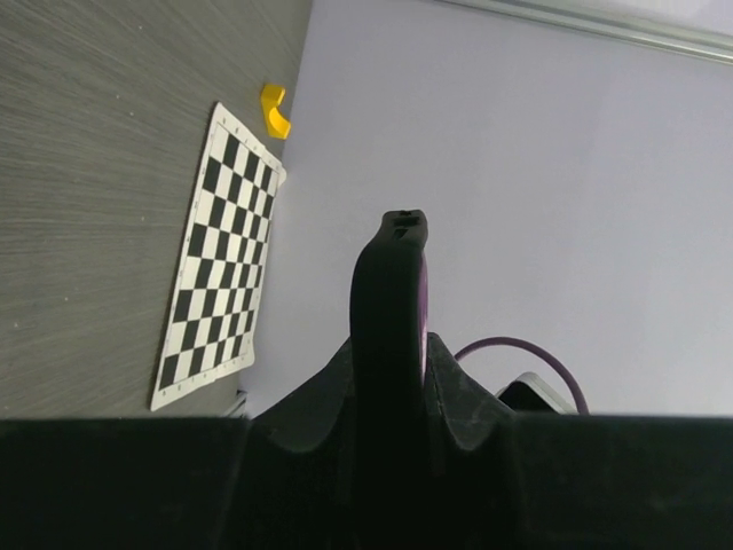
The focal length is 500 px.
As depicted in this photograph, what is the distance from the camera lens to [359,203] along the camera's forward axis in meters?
0.85

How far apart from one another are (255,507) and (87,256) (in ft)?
1.31

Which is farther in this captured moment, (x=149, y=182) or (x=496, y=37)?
(x=496, y=37)

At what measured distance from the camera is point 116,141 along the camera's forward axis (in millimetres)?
387

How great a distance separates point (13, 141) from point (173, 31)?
0.19 meters

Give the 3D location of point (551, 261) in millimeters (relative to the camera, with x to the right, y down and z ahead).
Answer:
(314, -22, 816)

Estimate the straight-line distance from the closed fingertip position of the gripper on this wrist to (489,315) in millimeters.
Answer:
718

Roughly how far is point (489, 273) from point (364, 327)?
767 mm

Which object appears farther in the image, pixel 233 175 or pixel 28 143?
pixel 233 175

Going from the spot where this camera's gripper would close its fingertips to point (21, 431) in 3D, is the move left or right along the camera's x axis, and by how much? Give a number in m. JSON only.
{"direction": "left", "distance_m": 0.031}

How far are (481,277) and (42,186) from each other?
2.131 ft

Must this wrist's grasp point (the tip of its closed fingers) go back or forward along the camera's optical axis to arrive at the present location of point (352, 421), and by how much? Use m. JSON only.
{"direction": "back", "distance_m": 0.063}

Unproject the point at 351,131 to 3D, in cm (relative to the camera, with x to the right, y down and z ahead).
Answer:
(-2.4, -24.3, 83.7)

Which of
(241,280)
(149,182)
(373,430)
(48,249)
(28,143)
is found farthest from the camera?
(241,280)

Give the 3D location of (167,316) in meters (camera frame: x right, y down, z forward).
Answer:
(-0.207, 0.044, 0.531)

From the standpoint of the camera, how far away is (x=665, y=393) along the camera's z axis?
81.1 cm

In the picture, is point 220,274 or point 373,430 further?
point 220,274

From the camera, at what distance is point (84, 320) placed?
1.303ft

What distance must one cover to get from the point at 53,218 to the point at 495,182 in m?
0.65

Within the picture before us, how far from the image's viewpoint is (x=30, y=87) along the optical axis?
0.30m

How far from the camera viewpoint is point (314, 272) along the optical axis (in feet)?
2.83

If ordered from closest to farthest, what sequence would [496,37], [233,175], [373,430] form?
[373,430], [233,175], [496,37]

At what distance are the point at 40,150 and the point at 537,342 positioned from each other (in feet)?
2.42

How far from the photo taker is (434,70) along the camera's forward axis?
81.3 cm

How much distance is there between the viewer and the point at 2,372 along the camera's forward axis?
0.33 m

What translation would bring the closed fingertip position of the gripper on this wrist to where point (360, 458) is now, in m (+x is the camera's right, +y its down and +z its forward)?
(-0.008, 0.015, -0.060)

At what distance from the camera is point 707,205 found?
77.9 cm
